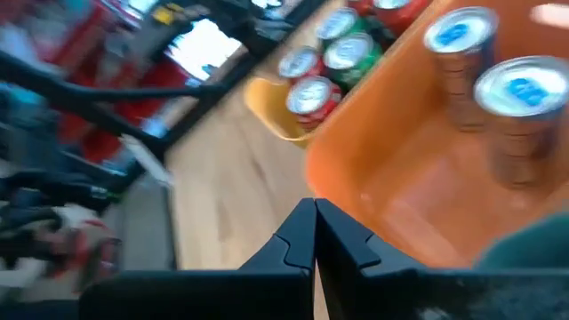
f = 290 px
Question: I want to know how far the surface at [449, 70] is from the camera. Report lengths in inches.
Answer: 10.7 in

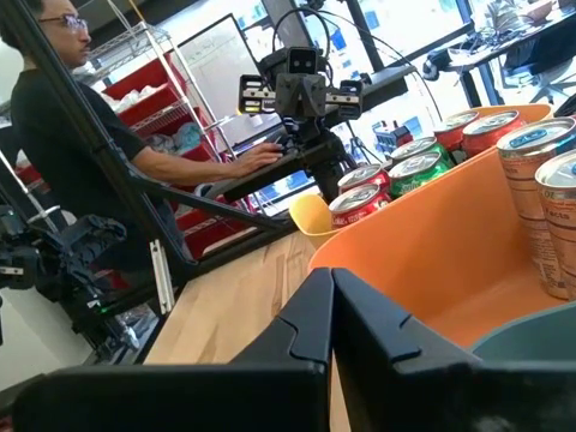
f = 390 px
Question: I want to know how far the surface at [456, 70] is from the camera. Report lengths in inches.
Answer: 99.4 in

